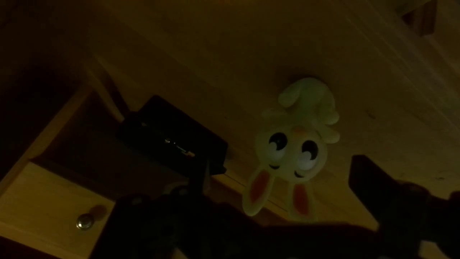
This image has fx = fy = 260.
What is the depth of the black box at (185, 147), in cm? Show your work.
Actual size ~ 17.1 cm
Opposite edges: (132, 113), (225, 172)
Size in the image = sqrt((225 - 132)**2 + (172 - 113)**2) = 110 px
Depth = focal length * actual size / size in the image = 260 * 17.1 / 110 = 40.4 cm
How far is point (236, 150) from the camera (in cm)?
47.0
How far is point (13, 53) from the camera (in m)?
0.402
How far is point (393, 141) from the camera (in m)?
0.284
